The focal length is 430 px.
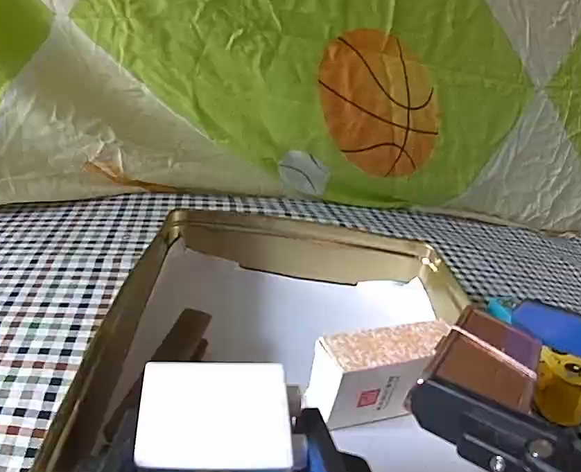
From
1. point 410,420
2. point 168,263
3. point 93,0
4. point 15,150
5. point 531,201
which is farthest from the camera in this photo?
point 531,201

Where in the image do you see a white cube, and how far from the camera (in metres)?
(213, 425), 0.094 metres

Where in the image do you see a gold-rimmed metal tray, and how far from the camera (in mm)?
(123, 311), 204 mm

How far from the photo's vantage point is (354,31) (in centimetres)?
39.1

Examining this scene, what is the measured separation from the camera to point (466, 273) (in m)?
0.406

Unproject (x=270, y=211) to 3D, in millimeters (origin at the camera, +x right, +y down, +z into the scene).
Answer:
(-21, -25, 446)

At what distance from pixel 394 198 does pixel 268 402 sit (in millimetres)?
437

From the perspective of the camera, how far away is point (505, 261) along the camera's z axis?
0.461 meters

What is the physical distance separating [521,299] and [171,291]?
1.107 feet

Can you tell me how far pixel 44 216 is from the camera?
0.375 metres

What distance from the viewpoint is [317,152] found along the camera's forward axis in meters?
0.446

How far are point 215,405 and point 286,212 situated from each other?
361mm

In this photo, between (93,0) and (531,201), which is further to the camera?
(531,201)

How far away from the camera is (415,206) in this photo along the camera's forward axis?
1.716ft

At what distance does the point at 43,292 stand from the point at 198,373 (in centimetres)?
21.7

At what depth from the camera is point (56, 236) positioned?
13.36 inches

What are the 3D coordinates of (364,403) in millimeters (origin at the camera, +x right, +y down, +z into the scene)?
(38, 79, 192)

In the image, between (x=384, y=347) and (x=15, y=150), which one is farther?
(x=15, y=150)

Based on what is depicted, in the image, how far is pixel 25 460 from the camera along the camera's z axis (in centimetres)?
14.3
